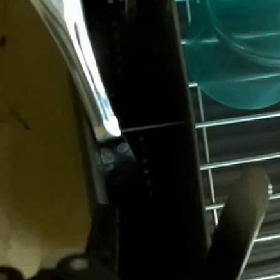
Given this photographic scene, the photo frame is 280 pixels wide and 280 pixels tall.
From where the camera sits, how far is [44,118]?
385 millimetres

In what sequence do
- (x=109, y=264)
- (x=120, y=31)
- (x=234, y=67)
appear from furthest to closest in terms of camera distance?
(x=120, y=31) → (x=234, y=67) → (x=109, y=264)

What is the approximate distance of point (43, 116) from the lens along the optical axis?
38.5cm

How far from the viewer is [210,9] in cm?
27.6

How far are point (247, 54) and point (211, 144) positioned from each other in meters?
0.096

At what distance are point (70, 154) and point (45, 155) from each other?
0.065 ft

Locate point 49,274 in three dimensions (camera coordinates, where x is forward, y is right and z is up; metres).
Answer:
(0.118, -0.023, -0.034)

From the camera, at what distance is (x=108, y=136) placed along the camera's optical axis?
0.768 feet

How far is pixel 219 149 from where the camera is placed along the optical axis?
1.171ft

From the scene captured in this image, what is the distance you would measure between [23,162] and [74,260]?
0.917 feet

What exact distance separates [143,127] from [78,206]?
16.5 cm

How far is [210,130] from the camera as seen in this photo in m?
0.355

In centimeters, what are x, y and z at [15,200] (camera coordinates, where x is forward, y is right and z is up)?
(38.3, -10.2, -5.0)

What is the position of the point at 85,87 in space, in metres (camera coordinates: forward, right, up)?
(0.212, -0.024, 0.023)

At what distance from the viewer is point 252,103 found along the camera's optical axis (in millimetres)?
324

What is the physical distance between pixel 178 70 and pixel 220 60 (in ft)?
0.224

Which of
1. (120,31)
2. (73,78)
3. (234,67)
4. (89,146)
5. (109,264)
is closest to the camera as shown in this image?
(109,264)

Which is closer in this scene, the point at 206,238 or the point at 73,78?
the point at 73,78

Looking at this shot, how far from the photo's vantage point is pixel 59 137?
0.387m

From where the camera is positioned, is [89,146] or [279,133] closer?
[89,146]

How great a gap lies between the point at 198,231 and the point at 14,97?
20.6cm

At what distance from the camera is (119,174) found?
26.2 centimetres

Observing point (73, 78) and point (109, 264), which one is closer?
point (109, 264)
